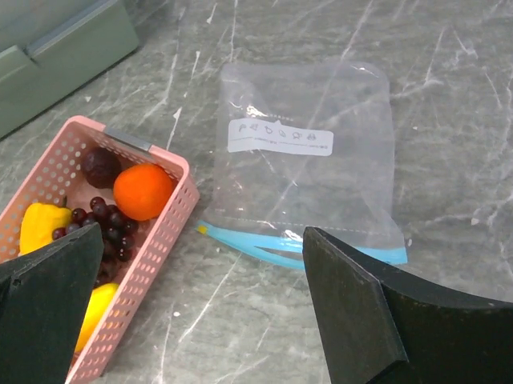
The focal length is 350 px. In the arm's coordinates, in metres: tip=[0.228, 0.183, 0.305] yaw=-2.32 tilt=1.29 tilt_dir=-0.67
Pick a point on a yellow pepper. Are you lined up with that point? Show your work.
Yellow pepper: pixel (47, 216)
Going straight down, the gripper lands at: (278, 301)
Error right in the image ≈ -0.279 m
Error up in the image ≈ 0.103 m
Image right, in the arm's axes = (cos(yaw), sin(yaw)) = (cos(-2.32), sin(-2.32)) = (-0.681, -0.732)
Image up, in the arm's axes = (-sin(yaw), cos(yaw)) = (0.732, -0.681)
Move = error right · image right + error up · image up = -0.279 · (-0.681, -0.732) + 0.103 · (0.732, -0.681) = (0.265, 0.134) m
Target = tip + move = (0.228, 0.183) + (0.265, 0.134) = (0.493, 0.317) m
Length of the move = √(0.265² + 0.134²) = 0.297 m
Lined up (within 0.02 m)? 0.297 ≥ 0.02, so no
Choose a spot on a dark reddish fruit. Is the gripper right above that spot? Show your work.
Dark reddish fruit: pixel (102, 167)
Going straight down, the gripper lands at: (278, 301)
Error right in the image ≈ -0.224 m
Error up in the image ≈ 0.178 m
Image right, in the arm's axes = (cos(yaw), sin(yaw)) = (cos(-2.32), sin(-2.32)) = (-0.681, -0.732)
Image up, in the arm's axes = (-sin(yaw), cos(yaw)) = (0.732, -0.681)
Move = error right · image right + error up · image up = -0.224 · (-0.681, -0.732) + 0.178 · (0.732, -0.681) = (0.283, 0.043) m
Target = tip + move = (0.228, 0.183) + (0.283, 0.043) = (0.511, 0.226) m
Length of the move = √(0.283² + 0.043²) = 0.286 m
Lined up (within 0.02 m)? 0.286 ≥ 0.02, so no
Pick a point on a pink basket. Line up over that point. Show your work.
Pink basket: pixel (54, 180)
Going straight down, the gripper lands at: (278, 301)
Error right in the image ≈ -0.299 m
Error up in the image ≈ 0.167 m
Image right, in the arm's axes = (cos(yaw), sin(yaw)) = (cos(-2.32), sin(-2.32)) = (-0.681, -0.732)
Image up, in the arm's axes = (-sin(yaw), cos(yaw)) = (0.732, -0.681)
Move = error right · image right + error up · image up = -0.299 · (-0.681, -0.732) + 0.167 · (0.732, -0.681) = (0.326, 0.105) m
Target = tip + move = (0.228, 0.183) + (0.326, 0.105) = (0.554, 0.288) m
Length of the move = √(0.326² + 0.105²) = 0.342 m
Lined up before the move (within 0.02 m)? 0.342 ≥ 0.02, so no
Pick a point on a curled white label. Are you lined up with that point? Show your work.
Curled white label: pixel (255, 134)
Going straight down, the gripper lands at: (278, 301)
Error right in the image ≈ -0.003 m
Error up in the image ≈ 0.172 m
Image right, in the arm's axes = (cos(yaw), sin(yaw)) = (cos(-2.32), sin(-2.32)) = (-0.681, -0.732)
Image up, in the arm's axes = (-sin(yaw), cos(yaw)) = (0.732, -0.681)
Move = error right · image right + error up · image up = -0.003 · (-0.681, -0.732) + 0.172 · (0.732, -0.681) = (0.128, -0.115) m
Target = tip + move = (0.228, 0.183) + (0.128, -0.115) = (0.356, 0.068) m
Length of the move = √(0.128² + (-0.115)²) = 0.172 m
Lined up (within 0.02 m)? 0.172 ≥ 0.02, so no
